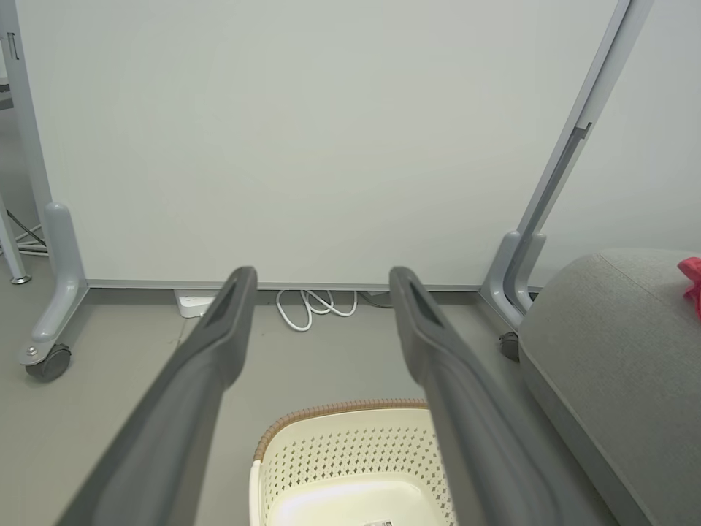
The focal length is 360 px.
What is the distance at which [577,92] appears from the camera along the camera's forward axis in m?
0.69

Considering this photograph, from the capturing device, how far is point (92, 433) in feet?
1.70

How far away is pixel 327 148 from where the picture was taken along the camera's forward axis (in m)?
0.65

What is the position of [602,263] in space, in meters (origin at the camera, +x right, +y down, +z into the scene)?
(0.408, 0.000, 0.588)

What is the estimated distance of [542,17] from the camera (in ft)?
1.97

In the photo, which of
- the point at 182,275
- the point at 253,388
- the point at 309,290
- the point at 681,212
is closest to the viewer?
the point at 253,388

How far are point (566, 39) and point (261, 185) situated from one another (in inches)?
24.18

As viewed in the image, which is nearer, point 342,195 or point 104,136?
point 104,136

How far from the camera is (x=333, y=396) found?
26.10 inches

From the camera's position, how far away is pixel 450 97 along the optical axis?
25.33 inches

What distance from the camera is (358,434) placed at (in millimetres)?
499

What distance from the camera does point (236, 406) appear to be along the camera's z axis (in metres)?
0.61

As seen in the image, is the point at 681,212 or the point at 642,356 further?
the point at 681,212

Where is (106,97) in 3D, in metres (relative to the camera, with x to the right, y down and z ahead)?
(-0.378, -0.257, 0.519)

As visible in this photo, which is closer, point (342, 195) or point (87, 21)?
point (87, 21)

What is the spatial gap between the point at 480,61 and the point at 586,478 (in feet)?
2.43

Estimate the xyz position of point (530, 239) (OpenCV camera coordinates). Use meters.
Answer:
(0.437, -0.059, 0.883)

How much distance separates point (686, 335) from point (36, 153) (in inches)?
38.34

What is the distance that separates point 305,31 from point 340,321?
1.926ft

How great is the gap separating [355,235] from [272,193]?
0.656ft

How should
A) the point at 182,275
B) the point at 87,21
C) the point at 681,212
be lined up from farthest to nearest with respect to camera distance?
the point at 681,212 → the point at 182,275 → the point at 87,21

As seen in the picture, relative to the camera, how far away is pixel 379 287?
2.816ft

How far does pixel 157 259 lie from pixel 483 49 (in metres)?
0.72
